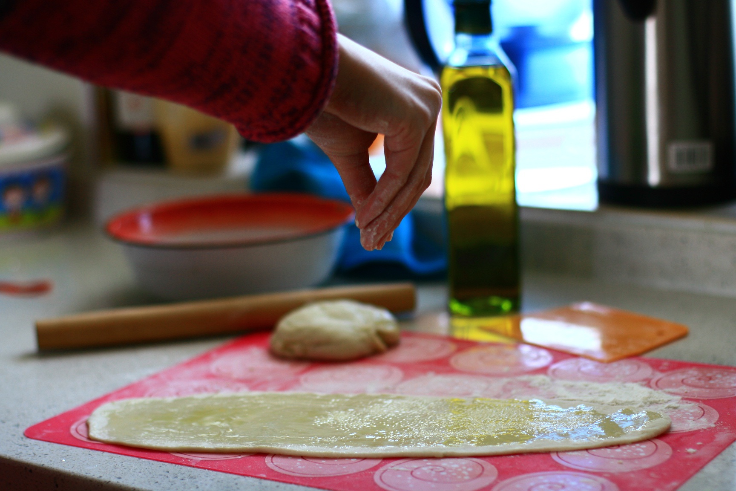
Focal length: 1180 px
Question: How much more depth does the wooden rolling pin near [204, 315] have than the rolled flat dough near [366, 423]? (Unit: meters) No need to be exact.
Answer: 0.18

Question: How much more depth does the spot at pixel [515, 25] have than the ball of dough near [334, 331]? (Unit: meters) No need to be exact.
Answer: 0.25

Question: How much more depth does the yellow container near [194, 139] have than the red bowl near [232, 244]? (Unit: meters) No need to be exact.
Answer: 0.35

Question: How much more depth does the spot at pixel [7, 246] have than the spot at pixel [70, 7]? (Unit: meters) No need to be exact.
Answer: 0.68

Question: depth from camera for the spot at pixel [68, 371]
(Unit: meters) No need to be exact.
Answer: 0.89

